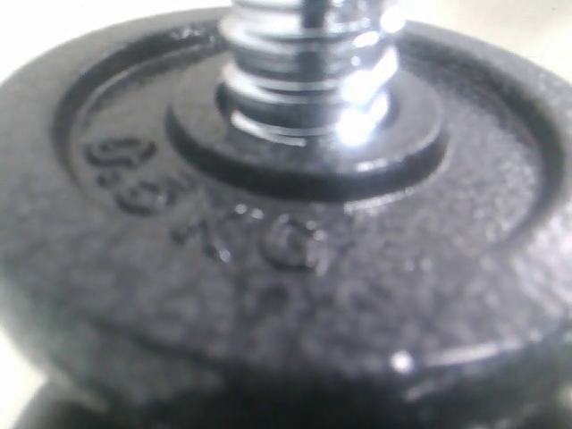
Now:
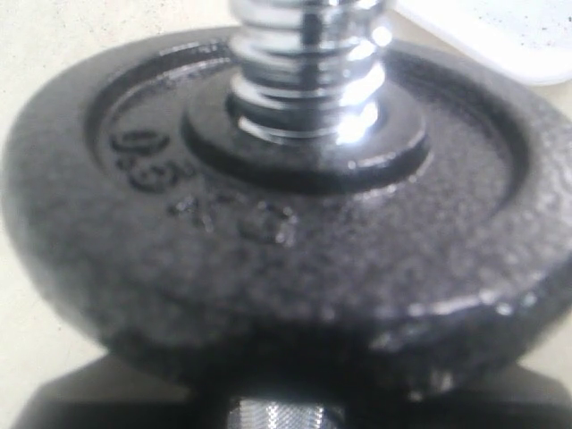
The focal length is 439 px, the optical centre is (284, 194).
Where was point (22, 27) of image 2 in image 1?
out of view
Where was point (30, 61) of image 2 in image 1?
out of view
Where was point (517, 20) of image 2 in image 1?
out of view
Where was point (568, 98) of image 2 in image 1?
out of view
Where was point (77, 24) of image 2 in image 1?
out of view
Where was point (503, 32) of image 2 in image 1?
out of view
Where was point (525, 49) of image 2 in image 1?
out of view
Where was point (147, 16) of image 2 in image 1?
out of view
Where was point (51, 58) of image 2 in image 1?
out of view
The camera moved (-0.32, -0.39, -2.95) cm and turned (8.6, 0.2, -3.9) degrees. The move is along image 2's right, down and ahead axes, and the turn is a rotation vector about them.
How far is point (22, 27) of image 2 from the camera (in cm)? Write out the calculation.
Match in image 1: out of view, so can't triangulate
Depth: about 30.8 cm
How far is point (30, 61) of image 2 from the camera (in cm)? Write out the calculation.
Match in image 1: out of view, so can't triangulate
Depth: about 30.3 cm
